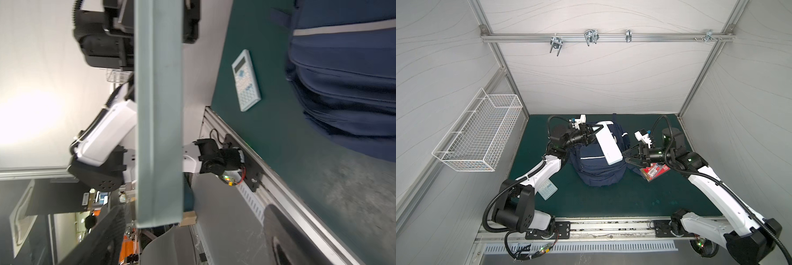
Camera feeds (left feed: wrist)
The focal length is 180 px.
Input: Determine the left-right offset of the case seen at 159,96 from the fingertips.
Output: left 1.6 centimeters
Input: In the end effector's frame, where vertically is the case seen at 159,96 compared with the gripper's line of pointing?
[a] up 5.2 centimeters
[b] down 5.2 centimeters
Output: a
